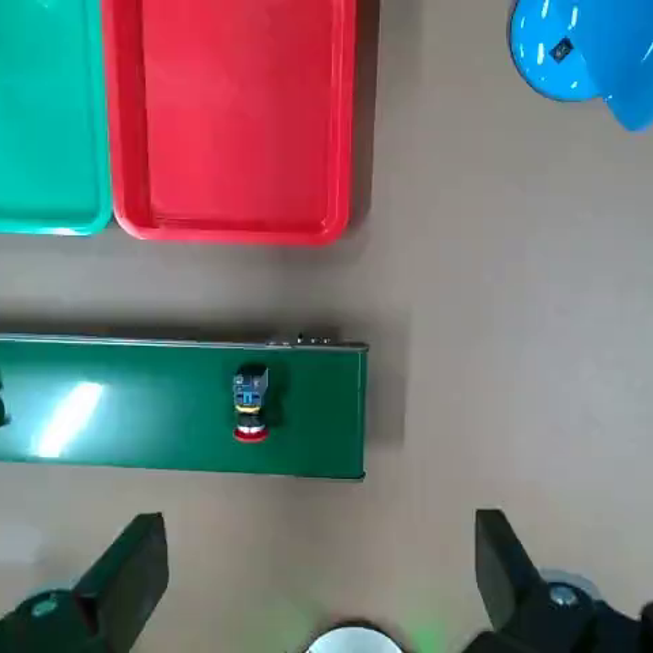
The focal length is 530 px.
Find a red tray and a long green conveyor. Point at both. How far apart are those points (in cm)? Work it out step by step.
Red tray: pixel (230, 91), depth ≈ 57.6 cm
Long green conveyor: pixel (87, 400), depth ≈ 59.5 cm
Gap in the image plane ≈ 38.1 cm
Depth gap = 59.5 - 57.6 = 1.9 cm
Distance = √(gap in the image plane² + depth gap²) = √(38.1² + 1.9²) = 38.1 cm
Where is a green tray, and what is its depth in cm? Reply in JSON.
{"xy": [12, 114], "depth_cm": 59.1}
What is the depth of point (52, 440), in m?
0.608
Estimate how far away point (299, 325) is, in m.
0.636
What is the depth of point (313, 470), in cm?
60.3
